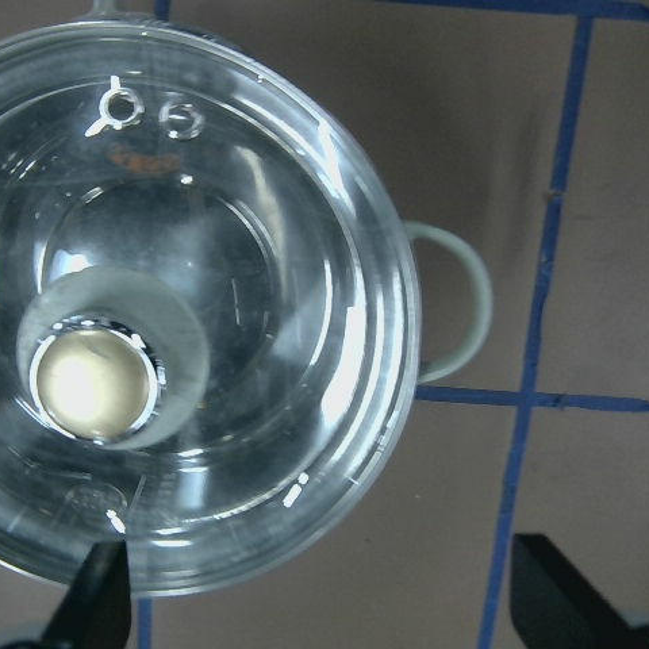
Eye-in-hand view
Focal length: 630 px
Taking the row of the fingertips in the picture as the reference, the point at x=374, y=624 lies below it.
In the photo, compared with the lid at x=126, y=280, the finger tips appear lower.
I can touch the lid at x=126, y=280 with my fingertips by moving 6.3 cm to the left, 6.6 cm up and 7.0 cm forward.
